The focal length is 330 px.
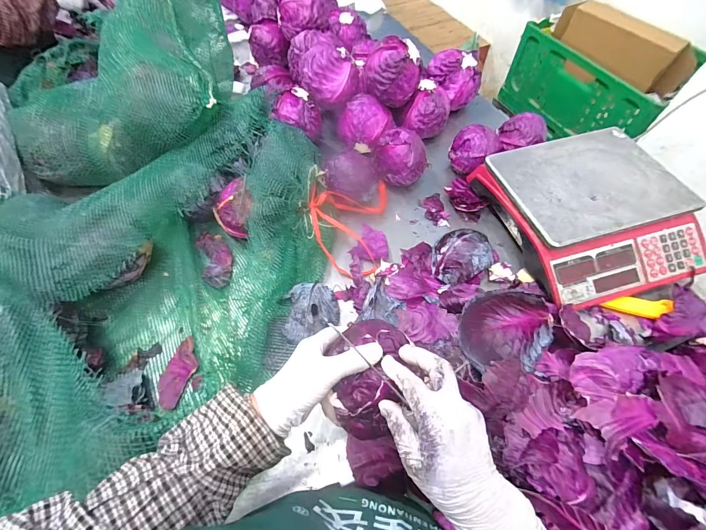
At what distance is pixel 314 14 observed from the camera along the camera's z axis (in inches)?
33.27

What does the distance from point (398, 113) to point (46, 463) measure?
82.5 centimetres

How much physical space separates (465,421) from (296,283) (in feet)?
1.26

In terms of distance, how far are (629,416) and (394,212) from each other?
0.48 m

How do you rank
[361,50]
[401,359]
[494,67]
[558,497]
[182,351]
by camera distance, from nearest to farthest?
[401,359]
[558,497]
[182,351]
[361,50]
[494,67]

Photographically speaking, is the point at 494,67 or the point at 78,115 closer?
the point at 78,115

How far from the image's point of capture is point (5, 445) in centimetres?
36.6

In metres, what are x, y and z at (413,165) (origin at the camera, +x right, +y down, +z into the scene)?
(0.120, -0.197, 0.650)

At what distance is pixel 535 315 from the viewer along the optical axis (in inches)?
17.98

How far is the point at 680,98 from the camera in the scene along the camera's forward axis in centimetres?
88.2

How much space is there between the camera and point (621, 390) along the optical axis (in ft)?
1.36

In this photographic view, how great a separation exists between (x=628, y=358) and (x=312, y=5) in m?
1.00

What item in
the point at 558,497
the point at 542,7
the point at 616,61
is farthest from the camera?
the point at 542,7

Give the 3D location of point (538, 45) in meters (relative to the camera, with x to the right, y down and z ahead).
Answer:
(0.690, -0.815, 1.222)

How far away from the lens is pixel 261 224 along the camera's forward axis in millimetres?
550

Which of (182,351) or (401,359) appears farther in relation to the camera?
(182,351)

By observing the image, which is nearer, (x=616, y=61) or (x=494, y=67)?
(x=616, y=61)

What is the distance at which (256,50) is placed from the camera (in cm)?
92.5

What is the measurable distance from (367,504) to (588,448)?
1.052 ft

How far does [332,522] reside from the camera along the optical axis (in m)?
0.25

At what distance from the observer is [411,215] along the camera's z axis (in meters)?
0.68

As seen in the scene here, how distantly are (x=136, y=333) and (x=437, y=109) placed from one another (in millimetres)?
741

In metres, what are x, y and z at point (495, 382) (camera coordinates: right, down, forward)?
(0.186, 0.153, 0.429)
